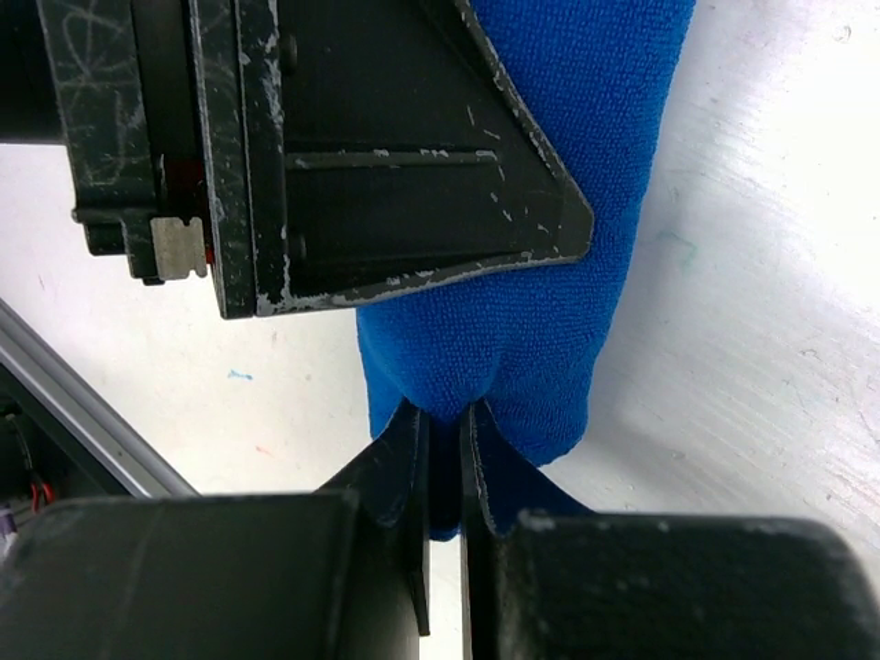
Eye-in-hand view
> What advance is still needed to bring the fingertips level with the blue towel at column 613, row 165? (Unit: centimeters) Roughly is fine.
Looks like 3 centimeters.
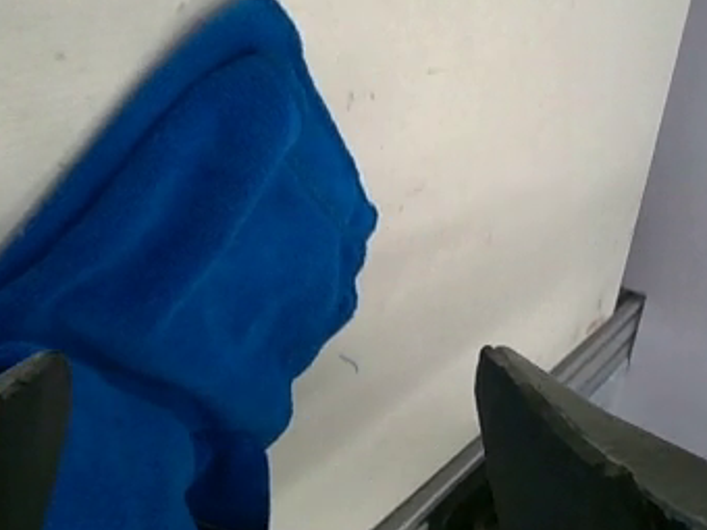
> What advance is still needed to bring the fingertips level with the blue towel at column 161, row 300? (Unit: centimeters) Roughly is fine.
Looks like 7 centimeters.
